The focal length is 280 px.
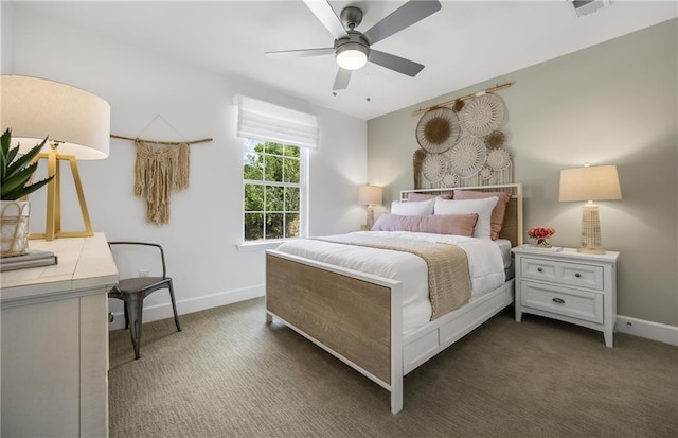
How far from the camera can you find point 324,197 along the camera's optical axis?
160 inches

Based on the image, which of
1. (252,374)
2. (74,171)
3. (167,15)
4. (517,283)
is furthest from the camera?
(517,283)

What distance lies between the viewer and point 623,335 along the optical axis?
7.71 feet

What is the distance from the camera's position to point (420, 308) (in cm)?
162

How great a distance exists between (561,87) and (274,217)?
3.45 metres

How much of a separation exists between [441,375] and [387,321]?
712 mm

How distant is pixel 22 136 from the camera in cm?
101

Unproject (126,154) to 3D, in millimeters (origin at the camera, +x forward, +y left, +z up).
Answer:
(2525, 1944, 591)

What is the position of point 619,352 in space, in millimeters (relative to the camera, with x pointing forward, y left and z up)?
(2070, -2103, -1002)

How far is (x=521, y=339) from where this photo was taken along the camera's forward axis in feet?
7.46

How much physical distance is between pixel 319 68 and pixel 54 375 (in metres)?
3.04

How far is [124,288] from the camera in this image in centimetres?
208

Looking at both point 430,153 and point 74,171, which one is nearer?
point 74,171

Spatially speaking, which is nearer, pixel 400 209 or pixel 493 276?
pixel 493 276

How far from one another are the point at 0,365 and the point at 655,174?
379 centimetres

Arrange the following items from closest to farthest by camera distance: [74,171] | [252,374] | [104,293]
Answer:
1. [104,293]
2. [74,171]
3. [252,374]

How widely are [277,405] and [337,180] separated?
3167mm

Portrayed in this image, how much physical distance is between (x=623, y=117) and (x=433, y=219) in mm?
1812

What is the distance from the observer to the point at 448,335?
184cm

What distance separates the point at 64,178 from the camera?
2.26m

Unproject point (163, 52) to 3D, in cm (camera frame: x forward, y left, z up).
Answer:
(267, 170, 161)

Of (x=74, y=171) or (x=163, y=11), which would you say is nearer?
(x=74, y=171)

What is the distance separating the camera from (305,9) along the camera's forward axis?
2.07 metres
